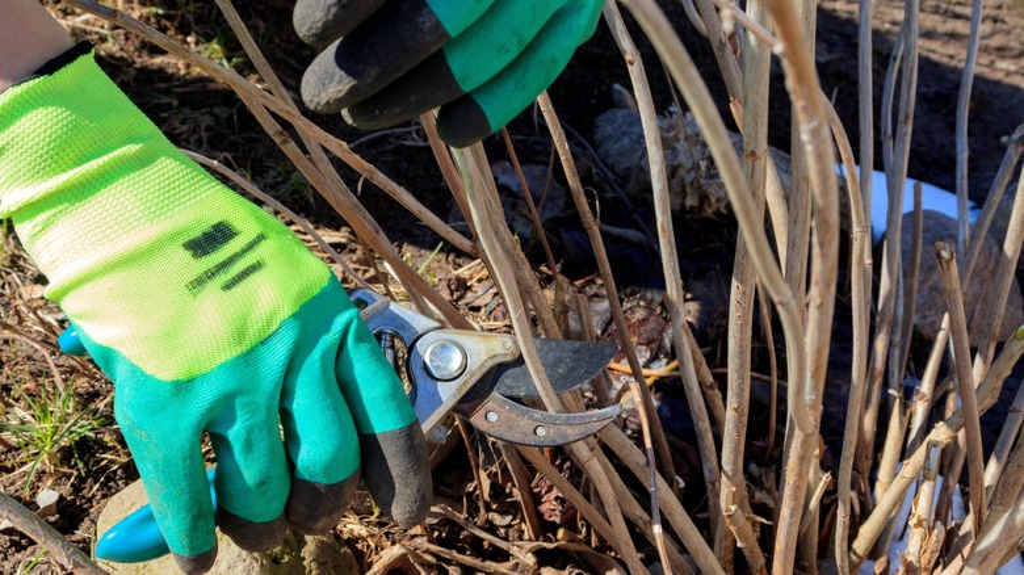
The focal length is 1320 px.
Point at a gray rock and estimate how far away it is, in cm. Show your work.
Location: (974, 288)
Edges: (903, 214), (1006, 338)
Span in pixels = √((1006 − 903)² + (338 − 214)²) = 161 px
Physical span ≈ 9.5 cm
Distance from the camera = focal length × physical span ÷ span in pixels = 1320 × 9.5 ÷ 161 = 77.9 cm
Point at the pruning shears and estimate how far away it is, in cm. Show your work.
Location: (435, 397)
Edges: (100, 538), (612, 345)
Span in pixels = √((612 − 100)² + (538 − 345)²) = 547 px
Physical span ≈ 20.7 cm
Distance from the camera = focal length × physical span ÷ span in pixels = 1320 × 20.7 ÷ 547 = 50.0 cm
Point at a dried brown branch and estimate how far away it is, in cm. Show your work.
Location: (616, 314)
Edges: (545, 93), (659, 546)
Span in pixels = √((659 − 545)² + (546 − 93)²) = 467 px
Physical span ≈ 20.1 cm
Distance from the camera = focal length × physical span ÷ span in pixels = 1320 × 20.1 ÷ 467 = 56.8 cm
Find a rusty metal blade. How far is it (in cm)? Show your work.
Location: (536, 423)
Edges: (456, 410), (611, 422)
Span in pixels = √((611 − 456)² + (422 − 410)²) = 155 px
Physical span ≈ 5.7 cm
Distance from the camera = focal length × physical span ÷ span in pixels = 1320 × 5.7 ÷ 155 = 48.5 cm
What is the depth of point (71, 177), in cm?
49.6
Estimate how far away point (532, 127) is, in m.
0.88
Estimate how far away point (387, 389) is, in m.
0.48
